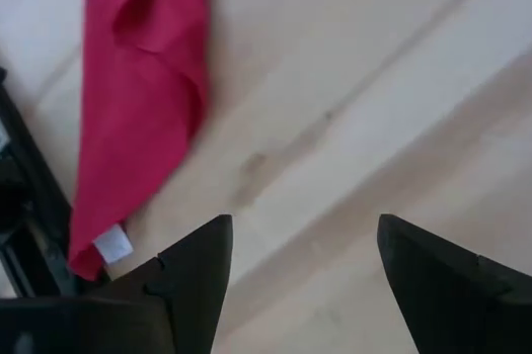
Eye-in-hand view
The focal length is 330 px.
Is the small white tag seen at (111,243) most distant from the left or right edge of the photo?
right
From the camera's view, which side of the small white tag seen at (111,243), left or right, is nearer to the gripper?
right
